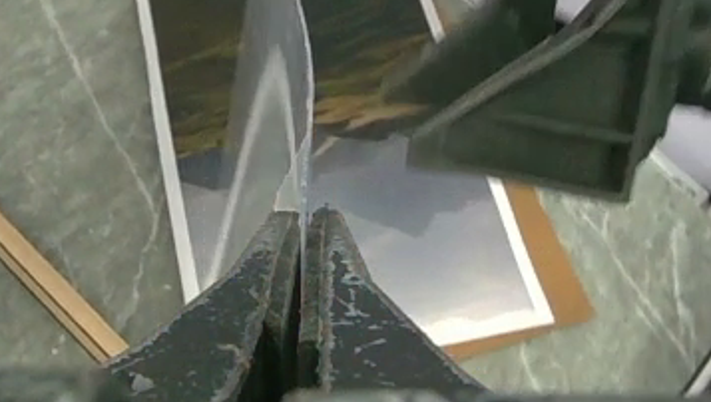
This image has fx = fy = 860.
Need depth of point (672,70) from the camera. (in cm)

30.0 centimeters

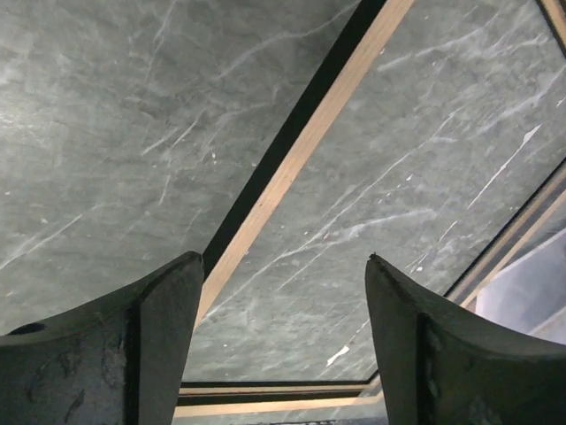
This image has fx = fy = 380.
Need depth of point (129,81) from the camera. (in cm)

18.7 centimeters

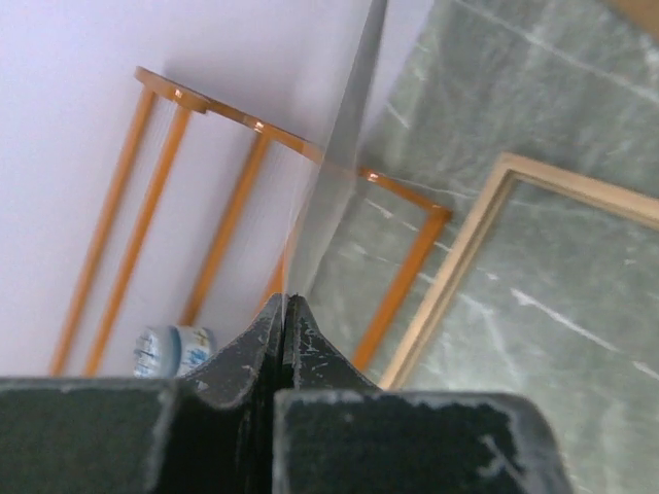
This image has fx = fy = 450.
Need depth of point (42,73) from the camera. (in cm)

37.1 centimeters

